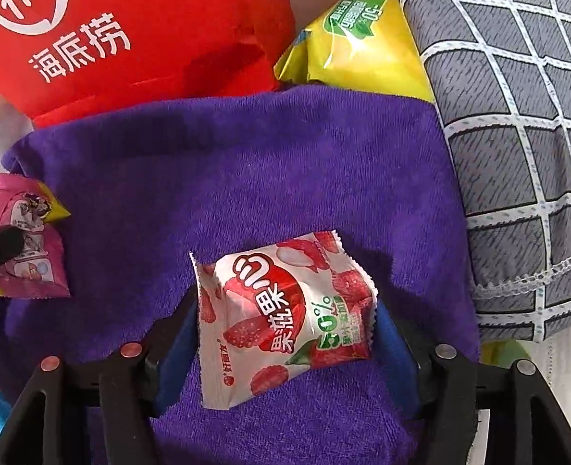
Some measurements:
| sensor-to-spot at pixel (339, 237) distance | 12.8cm |
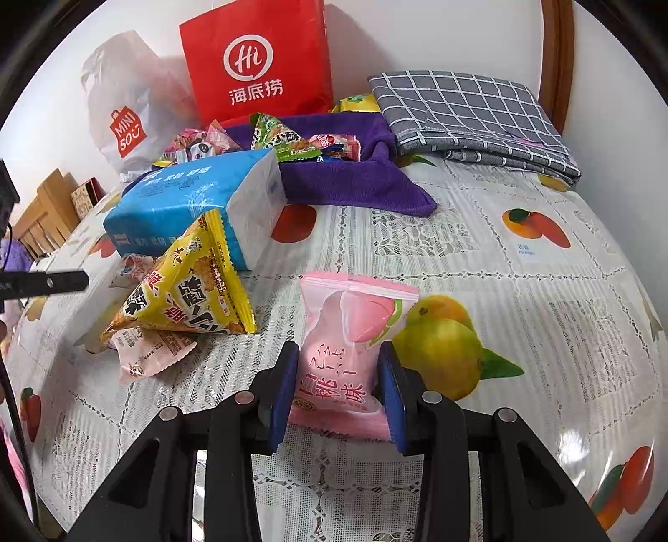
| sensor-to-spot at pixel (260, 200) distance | 17.1cm |
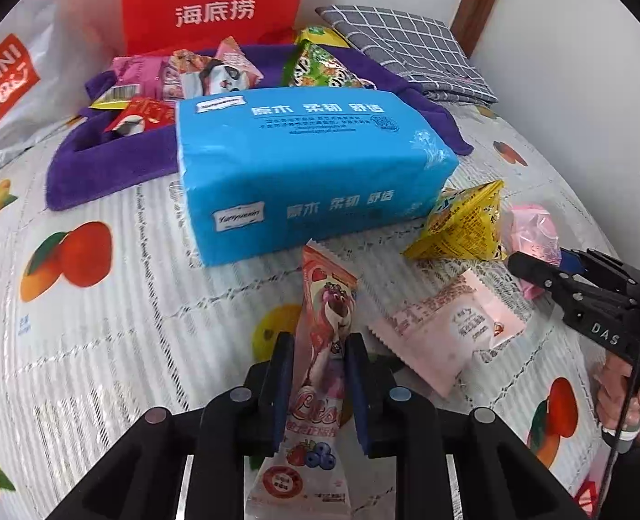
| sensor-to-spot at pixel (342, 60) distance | 31.2cm |
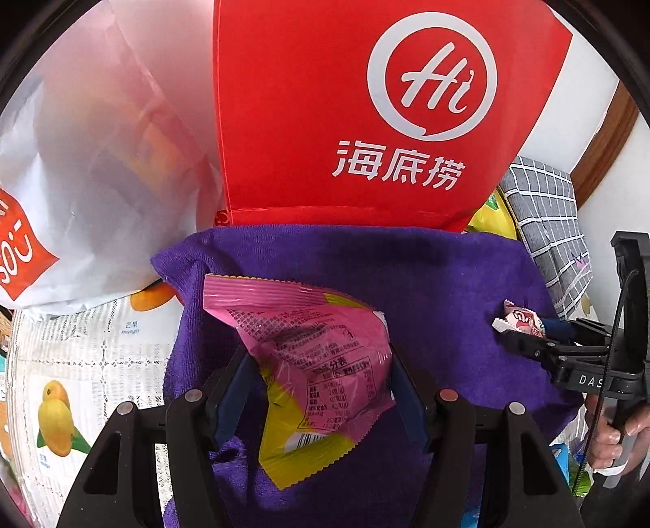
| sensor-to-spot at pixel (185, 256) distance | 13.7cm |
